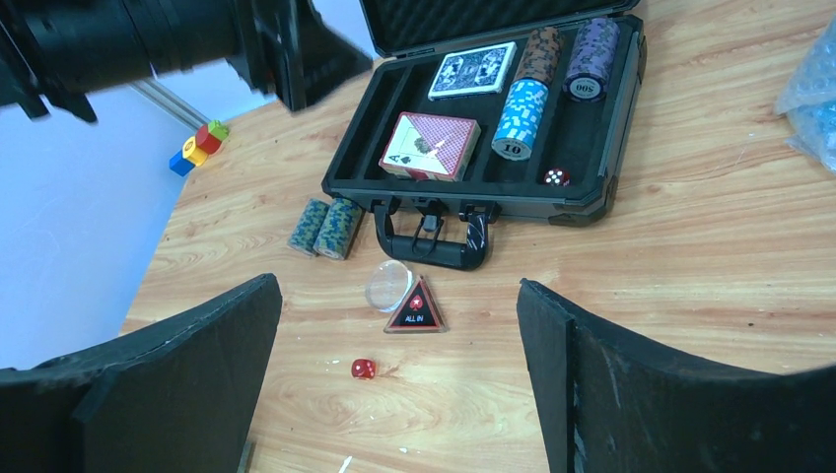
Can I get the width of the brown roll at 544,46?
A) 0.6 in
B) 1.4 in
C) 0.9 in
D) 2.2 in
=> B
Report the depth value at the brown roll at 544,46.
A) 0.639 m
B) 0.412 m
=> B
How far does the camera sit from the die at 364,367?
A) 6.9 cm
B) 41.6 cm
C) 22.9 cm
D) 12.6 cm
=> B
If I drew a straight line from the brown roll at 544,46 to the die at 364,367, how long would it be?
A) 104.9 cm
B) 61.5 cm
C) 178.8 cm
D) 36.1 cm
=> D
